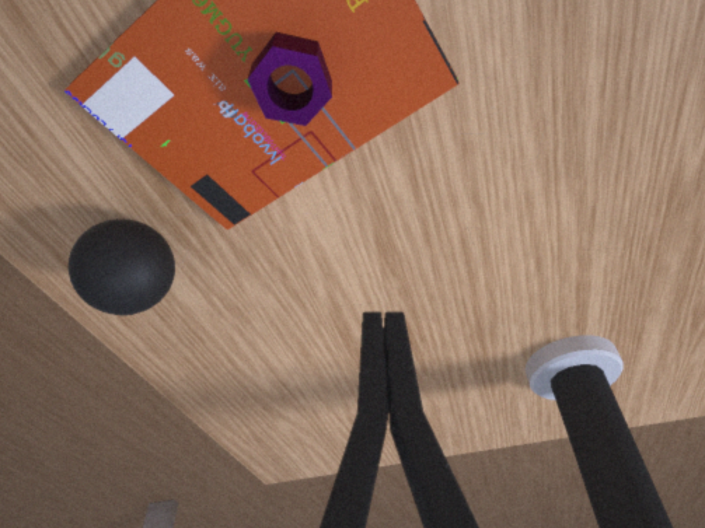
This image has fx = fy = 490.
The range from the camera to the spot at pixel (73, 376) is 73.1 inches.
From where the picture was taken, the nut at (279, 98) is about 10.7 inches away.
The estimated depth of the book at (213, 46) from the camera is 10.3 inches.
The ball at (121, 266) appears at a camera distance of 12.1 inches.
